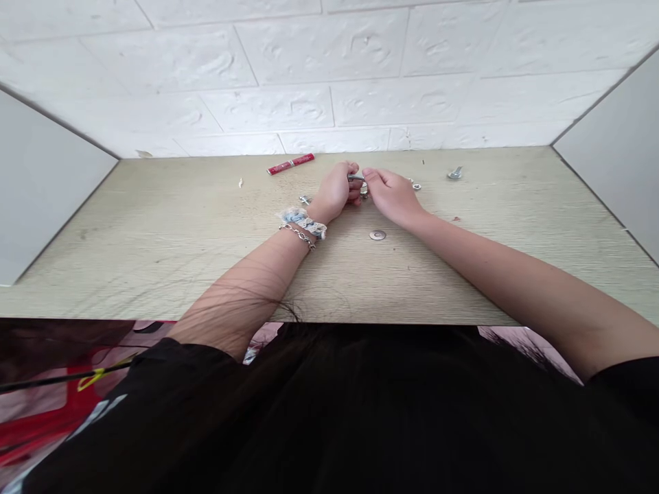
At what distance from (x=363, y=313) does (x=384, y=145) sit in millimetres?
395

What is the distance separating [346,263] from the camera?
29.1 cm

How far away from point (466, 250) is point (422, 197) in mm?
156

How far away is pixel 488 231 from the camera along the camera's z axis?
11.57 inches

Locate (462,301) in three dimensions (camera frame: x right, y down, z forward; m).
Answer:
(0.156, 0.085, 0.247)

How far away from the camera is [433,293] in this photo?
256 millimetres

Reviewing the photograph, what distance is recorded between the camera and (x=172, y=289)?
304mm

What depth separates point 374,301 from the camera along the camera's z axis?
258 millimetres

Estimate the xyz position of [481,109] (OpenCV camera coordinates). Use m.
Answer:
(0.240, -0.285, 0.334)

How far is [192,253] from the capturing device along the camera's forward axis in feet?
1.091

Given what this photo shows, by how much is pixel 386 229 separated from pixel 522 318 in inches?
7.92

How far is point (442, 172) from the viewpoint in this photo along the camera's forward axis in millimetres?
371

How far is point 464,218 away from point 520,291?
0.158 metres

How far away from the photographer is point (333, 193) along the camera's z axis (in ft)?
0.925

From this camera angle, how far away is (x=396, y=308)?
25.1 cm

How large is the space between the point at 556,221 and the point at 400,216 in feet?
0.765

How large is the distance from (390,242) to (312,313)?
0.159 m

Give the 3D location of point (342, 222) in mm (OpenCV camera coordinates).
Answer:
(21, -48, 329)

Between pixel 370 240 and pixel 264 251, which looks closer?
pixel 264 251
